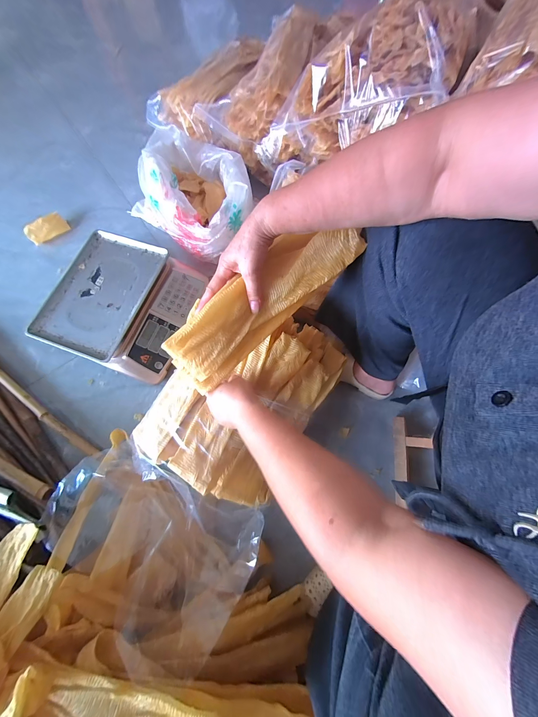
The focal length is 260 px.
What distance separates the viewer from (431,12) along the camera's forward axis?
0.479m

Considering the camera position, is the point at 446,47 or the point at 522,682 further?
the point at 446,47

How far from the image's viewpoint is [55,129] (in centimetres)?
101.3

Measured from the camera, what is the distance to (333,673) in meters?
0.343

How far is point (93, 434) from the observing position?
0.671 m

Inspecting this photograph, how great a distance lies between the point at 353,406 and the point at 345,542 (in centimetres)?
49.9

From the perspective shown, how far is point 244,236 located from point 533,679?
0.411 meters

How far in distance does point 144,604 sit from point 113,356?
510 mm

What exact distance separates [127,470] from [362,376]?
0.555 m

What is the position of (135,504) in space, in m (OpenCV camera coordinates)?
(-0.258, 0.283, 0.505)

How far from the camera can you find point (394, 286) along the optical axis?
0.366 metres

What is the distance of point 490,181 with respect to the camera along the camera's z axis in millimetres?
214

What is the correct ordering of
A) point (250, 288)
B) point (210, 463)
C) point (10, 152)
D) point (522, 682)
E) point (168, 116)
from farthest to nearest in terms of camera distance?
point (10, 152), point (168, 116), point (210, 463), point (250, 288), point (522, 682)

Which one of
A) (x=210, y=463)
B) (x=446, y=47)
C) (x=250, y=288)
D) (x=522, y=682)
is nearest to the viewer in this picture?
(x=522, y=682)

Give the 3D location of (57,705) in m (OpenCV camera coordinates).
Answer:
(-0.287, 0.470, 0.353)

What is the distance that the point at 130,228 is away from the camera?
86.0 cm

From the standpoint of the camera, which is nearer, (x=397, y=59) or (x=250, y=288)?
(x=250, y=288)

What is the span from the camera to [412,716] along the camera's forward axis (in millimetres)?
218

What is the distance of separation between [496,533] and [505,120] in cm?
28.4

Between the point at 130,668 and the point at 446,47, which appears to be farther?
the point at 446,47

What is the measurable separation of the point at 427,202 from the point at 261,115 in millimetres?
642

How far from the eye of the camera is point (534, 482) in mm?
158

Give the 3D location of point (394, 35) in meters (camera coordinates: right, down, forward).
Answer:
(0.248, -0.638, 0.514)
